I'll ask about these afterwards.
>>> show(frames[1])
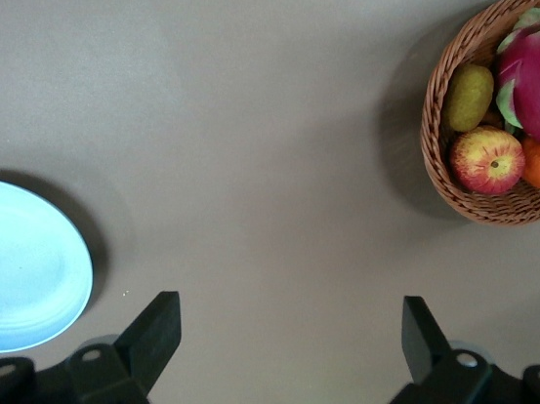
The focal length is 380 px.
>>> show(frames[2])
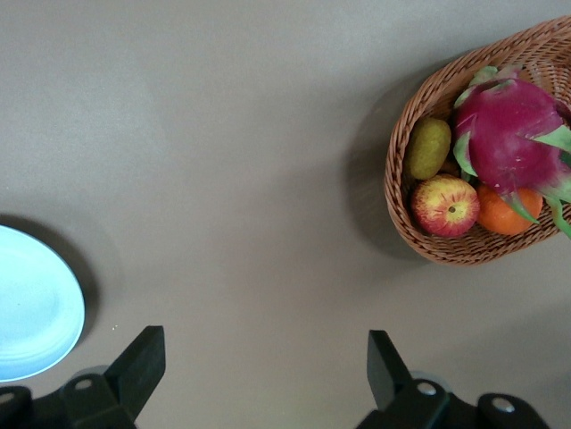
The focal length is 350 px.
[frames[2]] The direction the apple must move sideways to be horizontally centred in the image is left.
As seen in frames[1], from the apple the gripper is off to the left.
